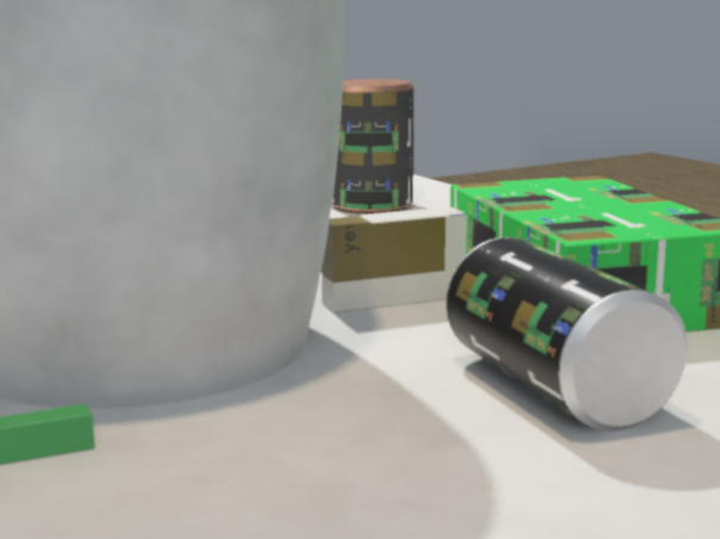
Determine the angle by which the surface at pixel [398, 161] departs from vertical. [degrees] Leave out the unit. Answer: 0
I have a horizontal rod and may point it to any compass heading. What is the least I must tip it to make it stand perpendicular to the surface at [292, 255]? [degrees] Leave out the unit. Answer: 9
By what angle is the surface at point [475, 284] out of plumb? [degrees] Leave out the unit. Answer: 30
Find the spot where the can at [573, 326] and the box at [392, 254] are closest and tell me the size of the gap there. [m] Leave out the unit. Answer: 0.104
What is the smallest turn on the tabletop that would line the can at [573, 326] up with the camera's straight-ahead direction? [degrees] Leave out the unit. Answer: 22
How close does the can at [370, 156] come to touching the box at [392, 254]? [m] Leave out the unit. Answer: 0.241
